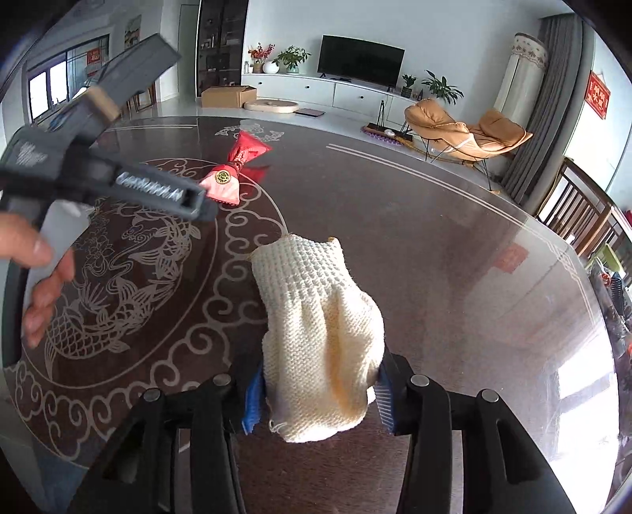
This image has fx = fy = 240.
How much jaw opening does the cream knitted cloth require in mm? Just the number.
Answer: 51
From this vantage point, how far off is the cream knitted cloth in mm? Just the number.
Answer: 96
